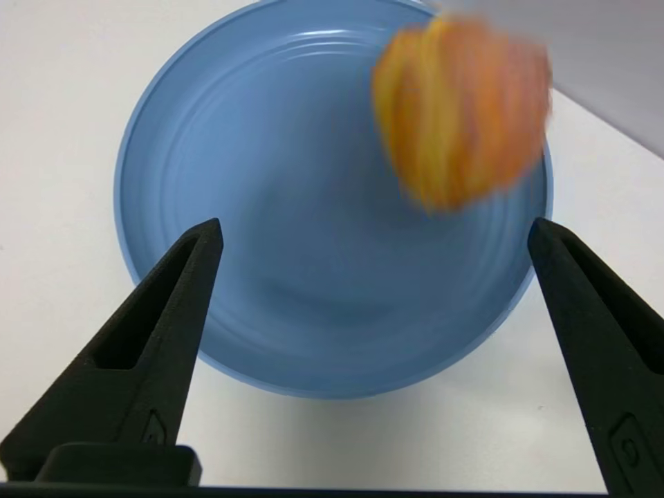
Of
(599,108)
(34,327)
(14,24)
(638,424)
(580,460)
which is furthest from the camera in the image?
(14,24)

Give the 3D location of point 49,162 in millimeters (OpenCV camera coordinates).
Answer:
(-160, -49, 253)

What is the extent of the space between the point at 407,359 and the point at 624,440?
0.434ft

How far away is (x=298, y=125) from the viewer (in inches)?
9.81

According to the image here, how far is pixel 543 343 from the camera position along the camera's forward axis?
217mm

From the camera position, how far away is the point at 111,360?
0.08 meters

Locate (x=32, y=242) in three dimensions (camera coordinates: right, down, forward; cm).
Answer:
(-16.1, -0.4, 24.1)

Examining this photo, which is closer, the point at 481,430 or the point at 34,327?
the point at 481,430

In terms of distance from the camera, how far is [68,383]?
0.229ft

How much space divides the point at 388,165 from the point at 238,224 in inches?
3.35

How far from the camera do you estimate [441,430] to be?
208 millimetres

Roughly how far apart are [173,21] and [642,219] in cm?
29.3

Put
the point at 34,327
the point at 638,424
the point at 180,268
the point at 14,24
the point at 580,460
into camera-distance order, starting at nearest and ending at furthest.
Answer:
the point at 638,424, the point at 180,268, the point at 580,460, the point at 34,327, the point at 14,24

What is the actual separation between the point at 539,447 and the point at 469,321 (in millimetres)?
67

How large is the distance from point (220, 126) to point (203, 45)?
4.4 centimetres

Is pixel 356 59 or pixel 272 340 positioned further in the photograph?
pixel 356 59

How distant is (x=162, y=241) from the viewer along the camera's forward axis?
0.23m

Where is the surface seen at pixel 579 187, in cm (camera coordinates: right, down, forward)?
(13.3, -3.3, 23.9)

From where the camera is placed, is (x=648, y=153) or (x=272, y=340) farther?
(x=648, y=153)

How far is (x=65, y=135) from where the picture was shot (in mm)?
258

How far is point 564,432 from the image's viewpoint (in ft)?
0.68

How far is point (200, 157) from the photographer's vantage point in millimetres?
241

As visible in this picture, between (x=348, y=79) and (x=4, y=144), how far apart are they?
20.1 centimetres
